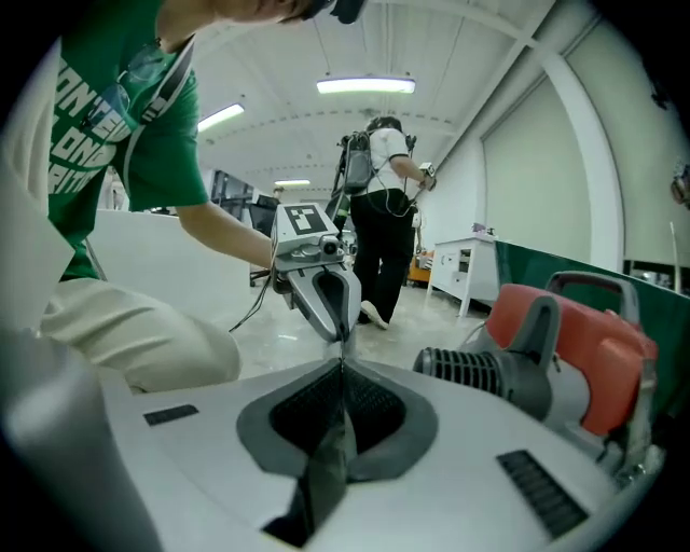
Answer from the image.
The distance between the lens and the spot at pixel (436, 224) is 3.23 m.
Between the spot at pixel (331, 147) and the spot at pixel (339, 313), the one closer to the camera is the spot at pixel (339, 313).
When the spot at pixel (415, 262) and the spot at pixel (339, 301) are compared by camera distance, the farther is the spot at pixel (415, 262).
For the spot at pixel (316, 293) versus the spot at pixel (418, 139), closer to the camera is the spot at pixel (316, 293).
